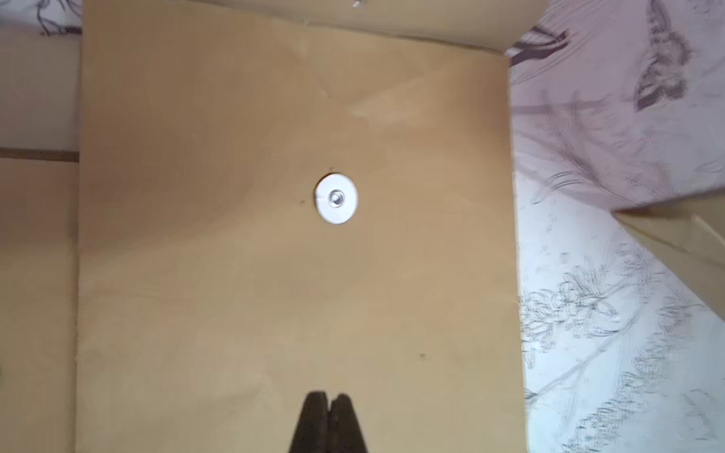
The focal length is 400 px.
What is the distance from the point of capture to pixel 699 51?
0.338 metres

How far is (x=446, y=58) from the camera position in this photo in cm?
23.6

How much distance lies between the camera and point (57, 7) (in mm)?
162

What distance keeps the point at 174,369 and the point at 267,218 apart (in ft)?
0.256

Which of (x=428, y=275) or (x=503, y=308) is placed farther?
(x=503, y=308)

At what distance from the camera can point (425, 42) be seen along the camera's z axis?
0.754 ft

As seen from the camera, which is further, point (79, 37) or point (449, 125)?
point (449, 125)

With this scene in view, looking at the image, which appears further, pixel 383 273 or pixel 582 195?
pixel 582 195

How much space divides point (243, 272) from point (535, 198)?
193 millimetres

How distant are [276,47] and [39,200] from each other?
12.5 centimetres

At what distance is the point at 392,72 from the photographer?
22.2cm

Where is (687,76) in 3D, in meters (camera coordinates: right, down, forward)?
(0.258, -0.114, 0.333)

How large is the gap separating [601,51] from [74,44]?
0.331 meters

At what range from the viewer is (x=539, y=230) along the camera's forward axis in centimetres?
27.5

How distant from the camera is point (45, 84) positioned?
6.12 inches

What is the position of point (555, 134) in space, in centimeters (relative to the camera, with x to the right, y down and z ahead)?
(13.0, -6.0, 28.0)

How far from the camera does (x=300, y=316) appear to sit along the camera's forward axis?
8.27 inches

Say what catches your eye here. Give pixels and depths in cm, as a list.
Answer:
- flat file bag (297,273): 20.8 cm
